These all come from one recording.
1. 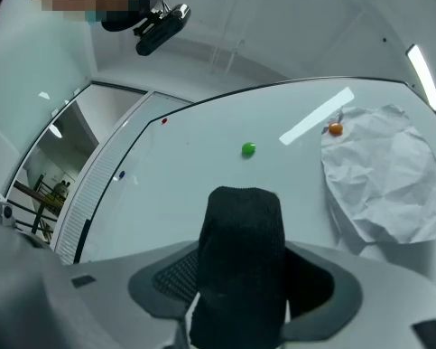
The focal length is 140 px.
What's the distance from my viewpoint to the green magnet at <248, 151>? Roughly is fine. 27 cm
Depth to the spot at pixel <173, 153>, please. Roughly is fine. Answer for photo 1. 41 cm
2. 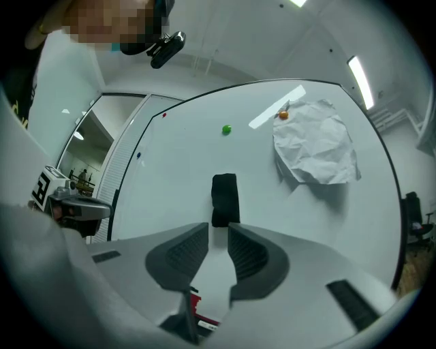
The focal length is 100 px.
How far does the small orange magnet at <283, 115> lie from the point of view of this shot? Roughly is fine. 26 cm
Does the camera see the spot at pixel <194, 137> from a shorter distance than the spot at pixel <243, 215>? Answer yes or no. no
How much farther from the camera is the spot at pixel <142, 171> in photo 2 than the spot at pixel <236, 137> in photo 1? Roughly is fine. 10 cm
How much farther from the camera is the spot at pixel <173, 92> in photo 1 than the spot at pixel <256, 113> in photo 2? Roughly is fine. 98 cm
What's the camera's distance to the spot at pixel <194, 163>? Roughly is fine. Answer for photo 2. 31 cm
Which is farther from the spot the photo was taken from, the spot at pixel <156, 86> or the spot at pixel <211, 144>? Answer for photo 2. the spot at pixel <156, 86>
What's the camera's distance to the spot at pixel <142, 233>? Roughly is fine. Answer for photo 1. 28 cm
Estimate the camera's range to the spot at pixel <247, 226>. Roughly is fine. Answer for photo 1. 9 cm
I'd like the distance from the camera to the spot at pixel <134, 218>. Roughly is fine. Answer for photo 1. 33 cm
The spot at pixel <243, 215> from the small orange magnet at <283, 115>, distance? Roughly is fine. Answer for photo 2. 31 cm
